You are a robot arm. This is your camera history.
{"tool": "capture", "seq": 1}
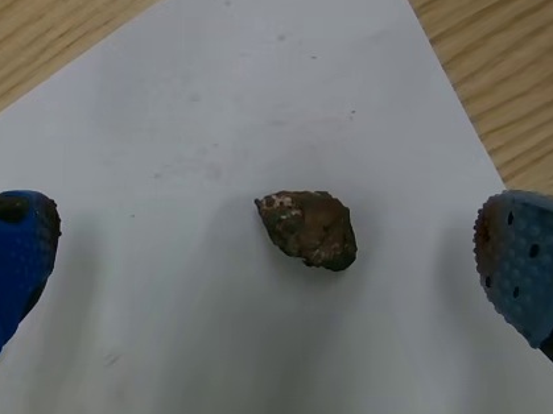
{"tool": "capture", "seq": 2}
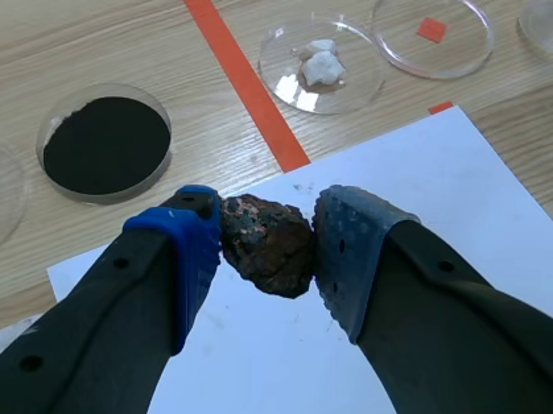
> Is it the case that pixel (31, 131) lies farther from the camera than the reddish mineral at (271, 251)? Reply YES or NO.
YES
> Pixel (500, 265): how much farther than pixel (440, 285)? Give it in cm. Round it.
22 cm
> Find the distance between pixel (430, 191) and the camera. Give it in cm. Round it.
34 cm
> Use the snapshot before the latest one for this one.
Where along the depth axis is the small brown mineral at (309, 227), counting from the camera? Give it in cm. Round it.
12 cm
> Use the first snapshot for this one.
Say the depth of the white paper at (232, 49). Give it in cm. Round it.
13 cm
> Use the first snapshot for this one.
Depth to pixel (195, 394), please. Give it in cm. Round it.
15 cm
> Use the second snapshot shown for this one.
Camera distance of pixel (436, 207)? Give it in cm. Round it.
34 cm
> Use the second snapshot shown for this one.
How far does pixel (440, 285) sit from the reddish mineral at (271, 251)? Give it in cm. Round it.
6 cm
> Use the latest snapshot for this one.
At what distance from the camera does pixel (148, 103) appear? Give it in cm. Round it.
35 cm
